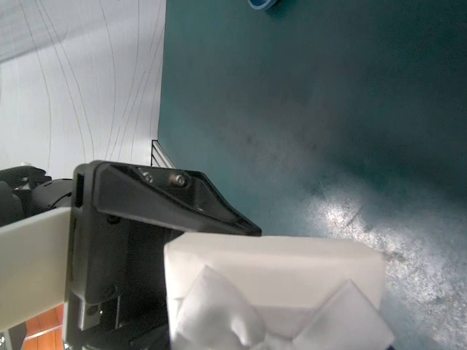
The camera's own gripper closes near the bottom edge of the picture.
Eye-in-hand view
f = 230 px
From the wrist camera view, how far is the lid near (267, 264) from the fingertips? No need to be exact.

around 4 cm

